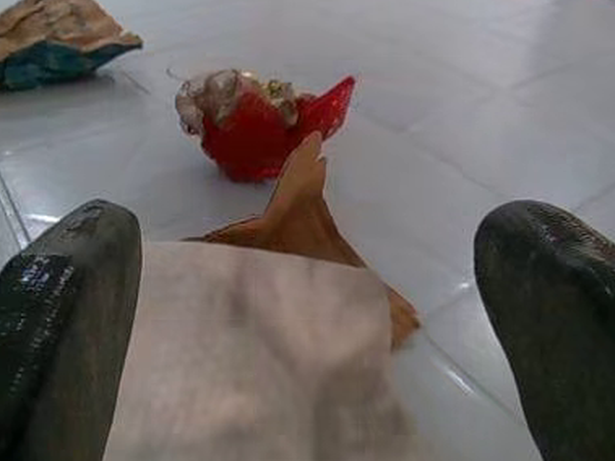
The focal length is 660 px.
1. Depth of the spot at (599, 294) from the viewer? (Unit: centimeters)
Maybe 7.5 centimeters.
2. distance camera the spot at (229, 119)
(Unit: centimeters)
Estimated at 31.1 centimeters.
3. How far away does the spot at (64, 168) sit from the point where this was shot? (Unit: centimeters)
It's 33.6 centimeters away.
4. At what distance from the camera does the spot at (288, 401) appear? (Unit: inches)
The camera is 7.3 inches from the spot at (288, 401).
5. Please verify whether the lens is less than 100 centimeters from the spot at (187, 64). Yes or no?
Yes
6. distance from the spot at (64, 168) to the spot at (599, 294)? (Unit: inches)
My estimate is 12.1 inches.
